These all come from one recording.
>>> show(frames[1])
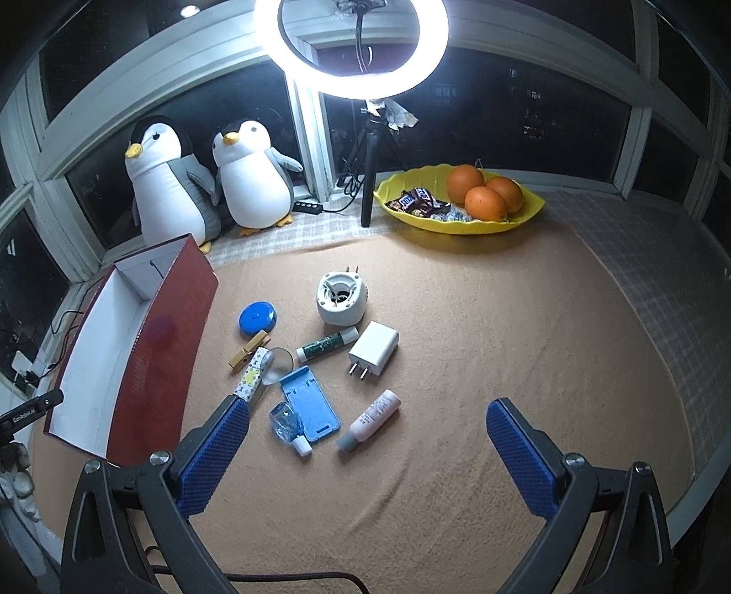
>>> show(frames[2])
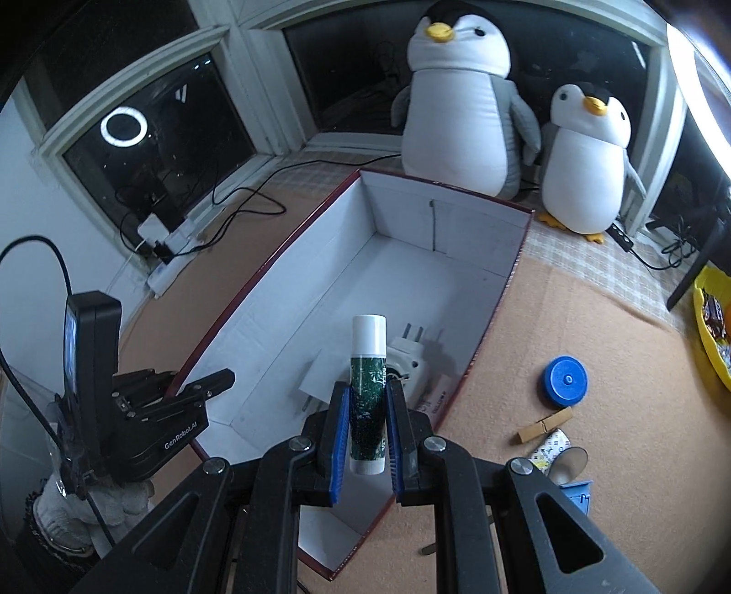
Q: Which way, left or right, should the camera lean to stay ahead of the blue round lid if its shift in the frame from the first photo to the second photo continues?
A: right
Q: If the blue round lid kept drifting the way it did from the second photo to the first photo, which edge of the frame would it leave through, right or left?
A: left
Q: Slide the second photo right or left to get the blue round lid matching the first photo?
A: left
